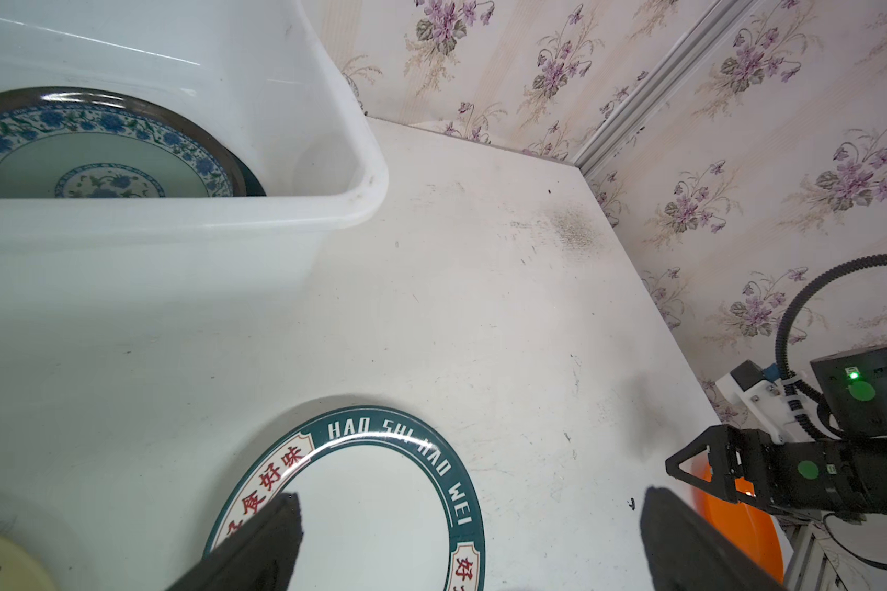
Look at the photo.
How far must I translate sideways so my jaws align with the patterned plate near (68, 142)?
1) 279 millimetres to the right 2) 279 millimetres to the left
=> 2) 279 millimetres to the left
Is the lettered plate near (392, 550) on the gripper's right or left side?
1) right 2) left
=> 2) left
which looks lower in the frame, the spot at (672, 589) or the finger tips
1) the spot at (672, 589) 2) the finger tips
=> 1) the spot at (672, 589)
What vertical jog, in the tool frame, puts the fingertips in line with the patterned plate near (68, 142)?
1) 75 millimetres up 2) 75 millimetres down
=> 1) 75 millimetres up
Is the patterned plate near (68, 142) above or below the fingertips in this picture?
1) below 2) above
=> 2) above
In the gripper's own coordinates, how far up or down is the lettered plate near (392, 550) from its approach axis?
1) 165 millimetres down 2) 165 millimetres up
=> 1) 165 millimetres down
